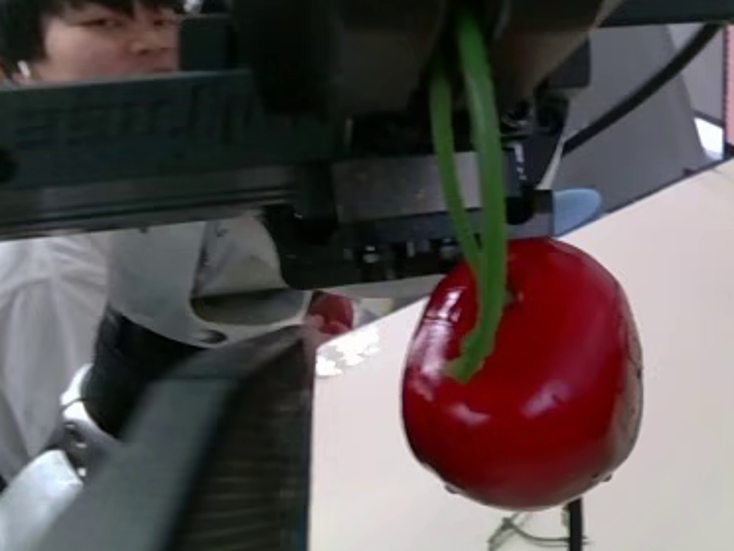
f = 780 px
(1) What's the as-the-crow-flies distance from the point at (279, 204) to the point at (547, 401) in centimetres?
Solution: about 4.8 cm
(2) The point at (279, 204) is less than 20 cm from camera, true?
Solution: yes
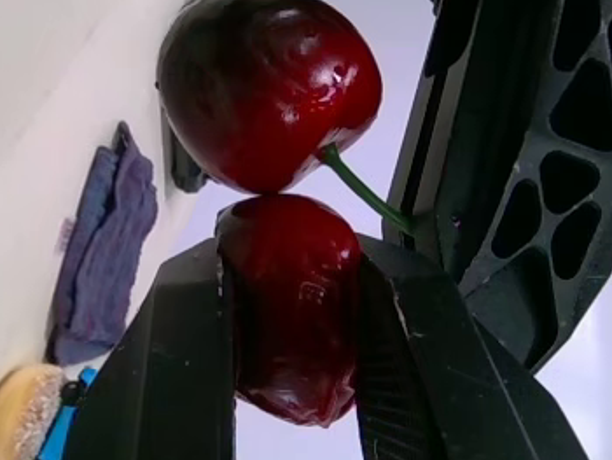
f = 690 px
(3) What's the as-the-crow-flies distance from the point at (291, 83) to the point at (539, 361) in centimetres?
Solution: about 5.5 cm
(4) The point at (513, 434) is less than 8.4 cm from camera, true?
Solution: yes
